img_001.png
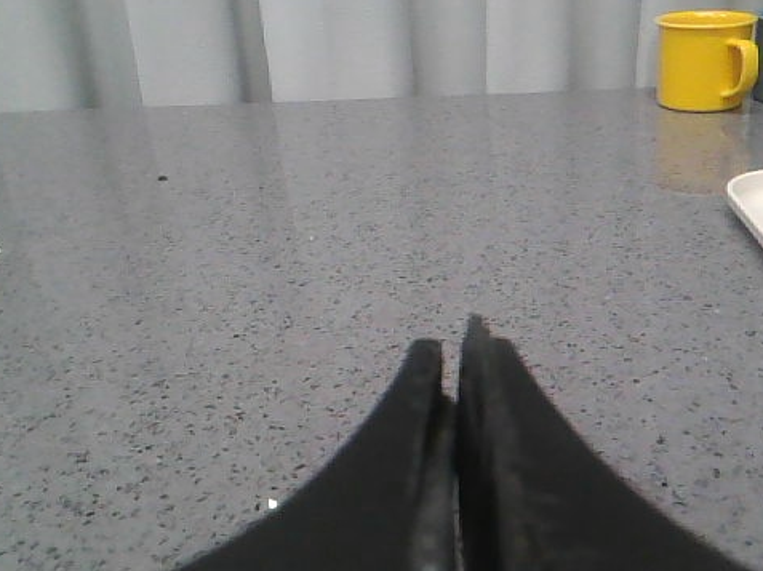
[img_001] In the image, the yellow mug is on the right.
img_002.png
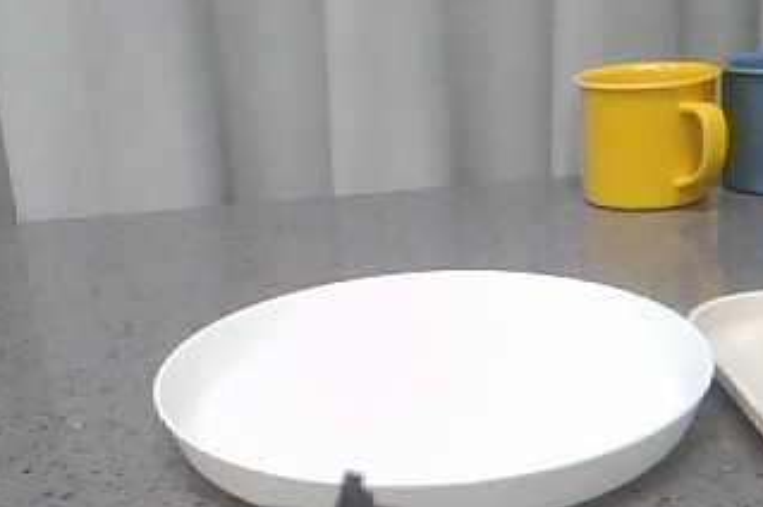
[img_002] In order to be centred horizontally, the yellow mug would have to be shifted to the left.
